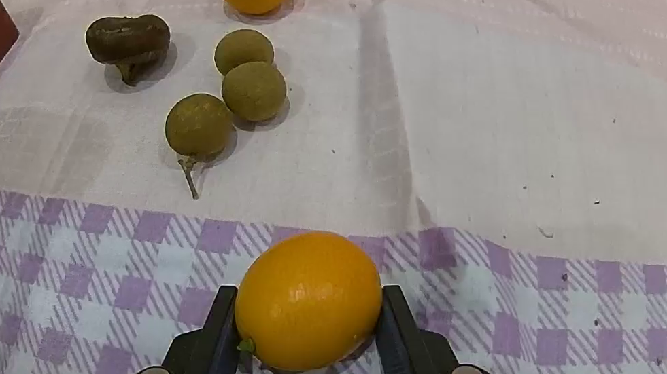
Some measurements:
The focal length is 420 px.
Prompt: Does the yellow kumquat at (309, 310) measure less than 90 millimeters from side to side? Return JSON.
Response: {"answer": true}

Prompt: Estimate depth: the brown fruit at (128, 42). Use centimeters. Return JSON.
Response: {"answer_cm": 16.6}

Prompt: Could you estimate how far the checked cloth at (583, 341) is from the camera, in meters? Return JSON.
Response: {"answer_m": 0.114}

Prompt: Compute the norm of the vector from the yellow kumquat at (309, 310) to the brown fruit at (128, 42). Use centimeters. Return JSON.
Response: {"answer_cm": 14.2}

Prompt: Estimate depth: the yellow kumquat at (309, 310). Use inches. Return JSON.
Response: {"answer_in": 3.8}

